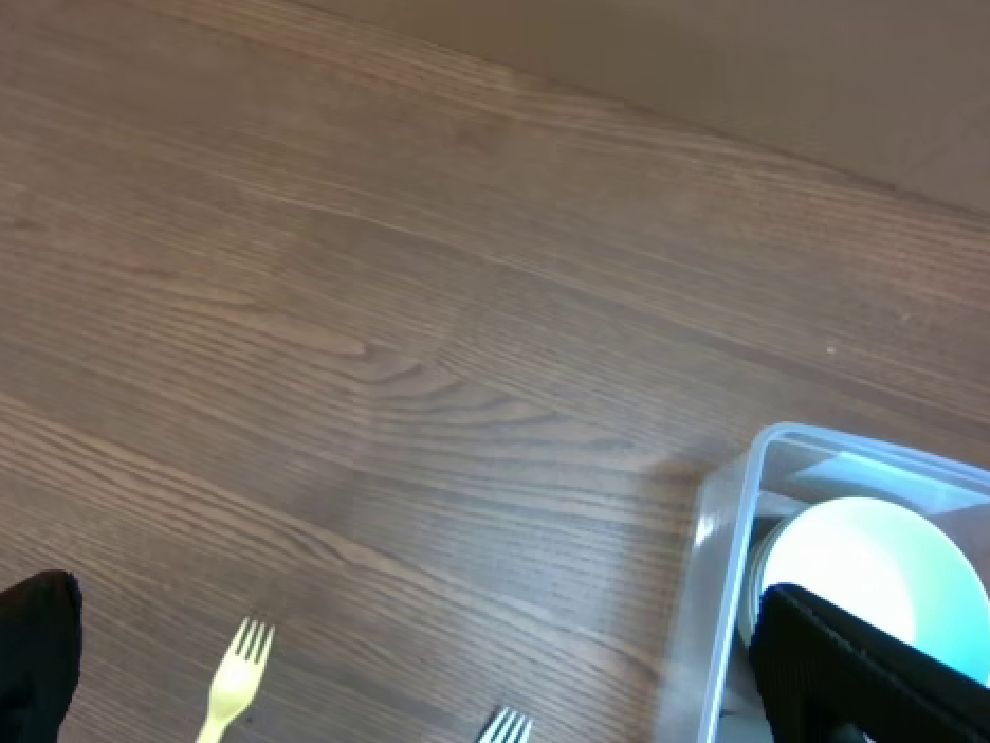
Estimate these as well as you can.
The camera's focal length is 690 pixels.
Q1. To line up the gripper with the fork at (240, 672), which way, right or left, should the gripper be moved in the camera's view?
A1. Left.

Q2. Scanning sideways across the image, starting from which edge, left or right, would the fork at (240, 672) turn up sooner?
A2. Left.

